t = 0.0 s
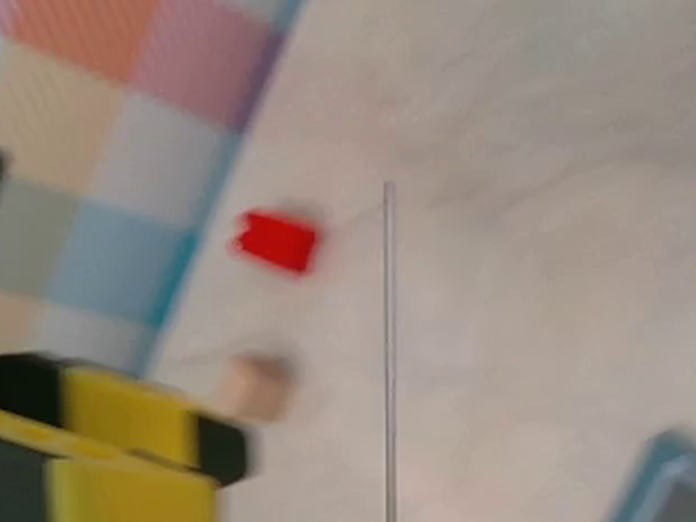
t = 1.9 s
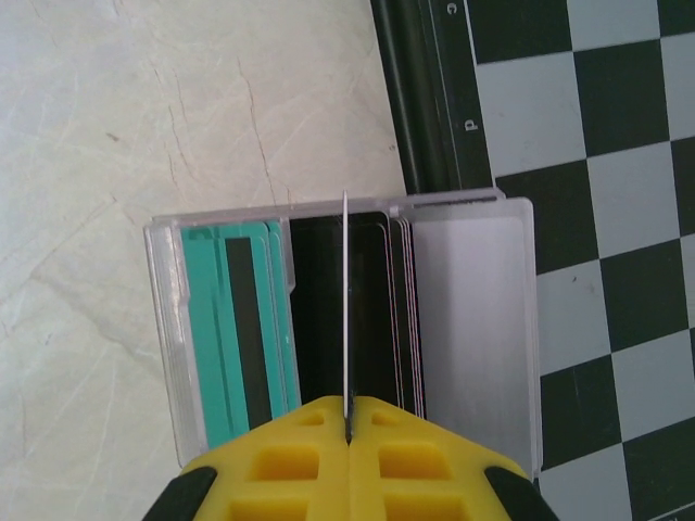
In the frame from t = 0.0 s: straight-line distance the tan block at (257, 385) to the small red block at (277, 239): 90mm
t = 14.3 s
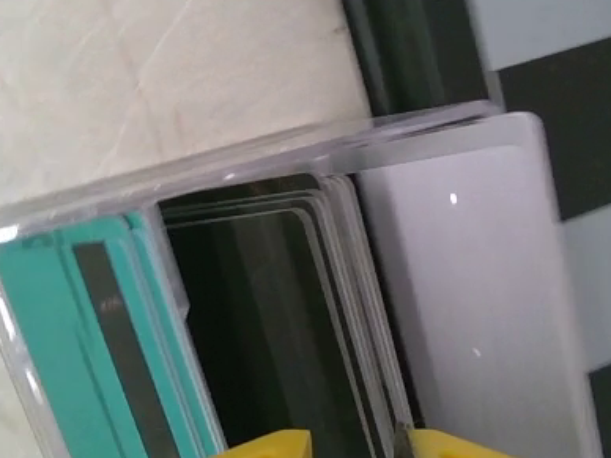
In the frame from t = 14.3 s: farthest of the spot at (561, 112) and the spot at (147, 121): the spot at (147, 121)
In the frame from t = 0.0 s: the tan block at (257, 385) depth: 508mm
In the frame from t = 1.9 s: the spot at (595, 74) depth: 159mm
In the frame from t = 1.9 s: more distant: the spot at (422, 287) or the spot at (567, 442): the spot at (567, 442)
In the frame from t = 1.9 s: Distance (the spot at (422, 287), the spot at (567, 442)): 98mm
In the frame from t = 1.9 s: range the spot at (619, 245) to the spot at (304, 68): 146mm
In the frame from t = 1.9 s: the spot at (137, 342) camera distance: 171mm
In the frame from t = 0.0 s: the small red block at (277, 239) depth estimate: 537mm
